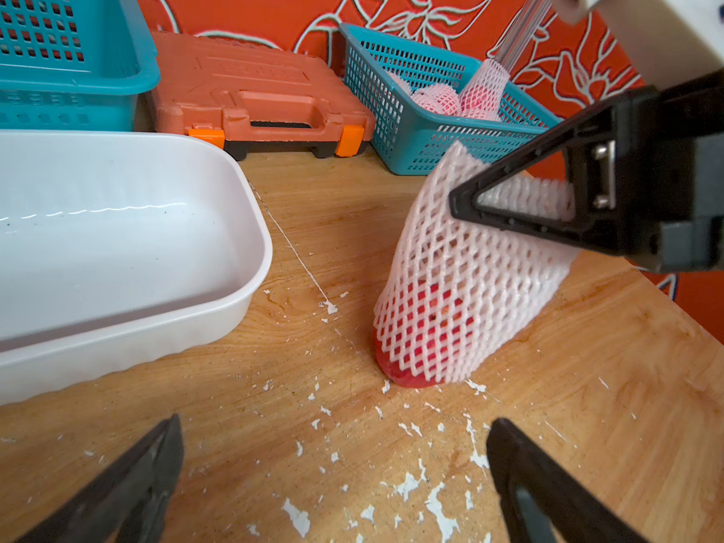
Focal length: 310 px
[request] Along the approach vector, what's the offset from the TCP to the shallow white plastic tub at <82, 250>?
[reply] 0.150 m
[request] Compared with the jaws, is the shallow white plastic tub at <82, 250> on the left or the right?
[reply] left
